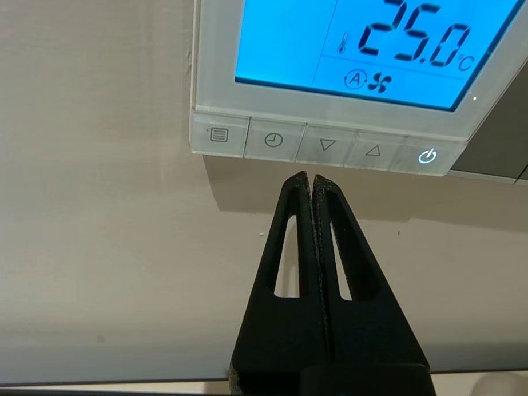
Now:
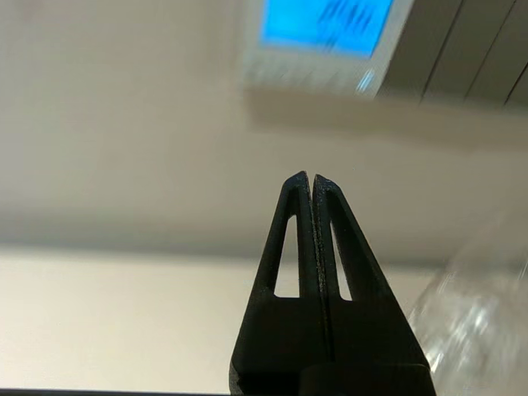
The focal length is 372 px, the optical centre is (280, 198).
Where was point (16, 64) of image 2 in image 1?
out of view
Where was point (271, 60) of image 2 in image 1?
[252, 119]
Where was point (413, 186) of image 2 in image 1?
[461, 277]
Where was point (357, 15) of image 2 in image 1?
[438, 33]
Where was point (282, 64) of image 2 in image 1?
[275, 125]
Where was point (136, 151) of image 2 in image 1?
[23, 247]
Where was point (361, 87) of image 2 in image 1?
[419, 163]
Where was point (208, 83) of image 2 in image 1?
[134, 147]
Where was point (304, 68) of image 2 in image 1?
[318, 133]
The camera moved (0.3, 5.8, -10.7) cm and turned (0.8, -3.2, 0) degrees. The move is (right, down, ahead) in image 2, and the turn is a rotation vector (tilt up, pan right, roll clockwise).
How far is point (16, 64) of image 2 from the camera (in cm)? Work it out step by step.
Same point in image 1: out of view, so can't triangulate
Estimated depth ≈ 22.3 cm
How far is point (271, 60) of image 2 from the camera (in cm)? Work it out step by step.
Same point in image 1: (252, 119)
Lens distortion: small
With the camera's turn undone = (252, 119) rotated by (-0.8, 3.2, 0) degrees = (273, 125)
Parallax in y = 125 - 60 = 65 px
Pixels from centre = 125 - 198 = -73 px
Depth = (focal length × move down - pixels from centre × move ahead) / parallax = (372 × 5.8 - (-73) × (-10.7)) / 65 = (2157.6 - 781.1) / 65 = 1376.5 / 65 = 21.2 cm
